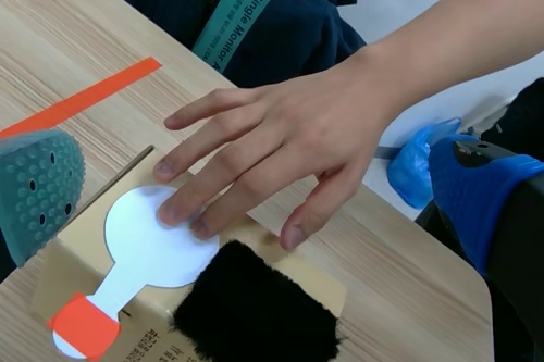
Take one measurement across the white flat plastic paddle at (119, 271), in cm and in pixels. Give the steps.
Actual size ≈ 8.2 cm
Opposite edges: (52, 332), (170, 227)
Size in pixels = √((170 - 52)² + (332 - 227)²) = 158 px
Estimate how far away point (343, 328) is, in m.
0.408
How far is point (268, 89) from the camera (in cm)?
30.0
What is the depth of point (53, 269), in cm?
24.1
